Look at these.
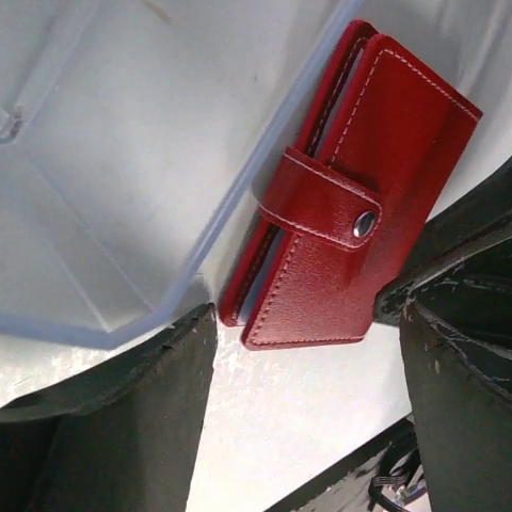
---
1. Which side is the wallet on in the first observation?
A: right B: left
A
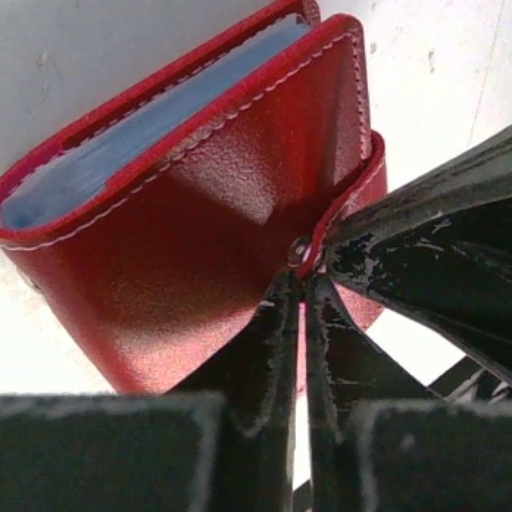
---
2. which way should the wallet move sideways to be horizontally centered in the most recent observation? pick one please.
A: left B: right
B
